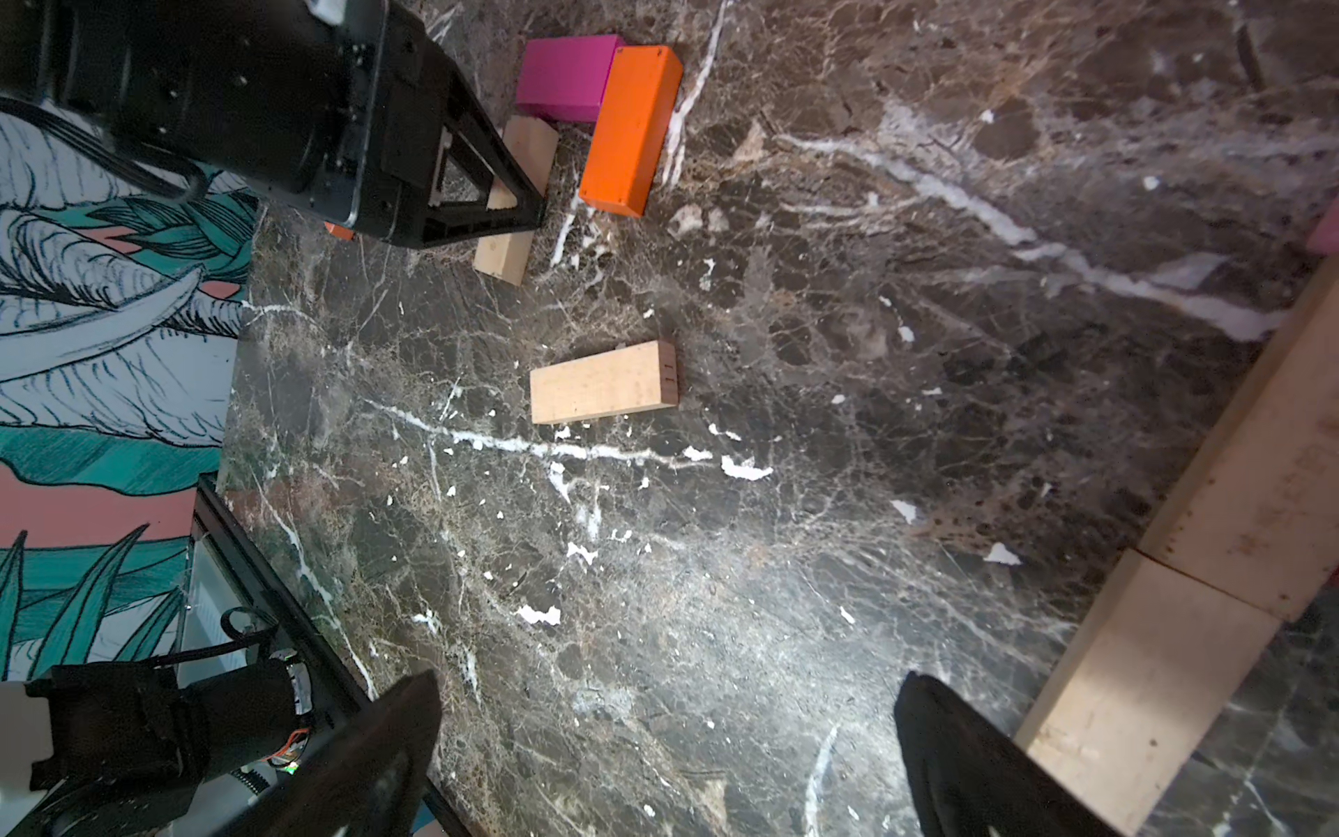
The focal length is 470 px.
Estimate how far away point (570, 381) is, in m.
0.217
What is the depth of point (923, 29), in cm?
15.6
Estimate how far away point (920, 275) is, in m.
0.155
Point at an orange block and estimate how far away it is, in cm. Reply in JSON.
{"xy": [639, 91], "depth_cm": 19.9}
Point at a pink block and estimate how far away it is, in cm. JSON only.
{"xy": [565, 68], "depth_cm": 22.2}
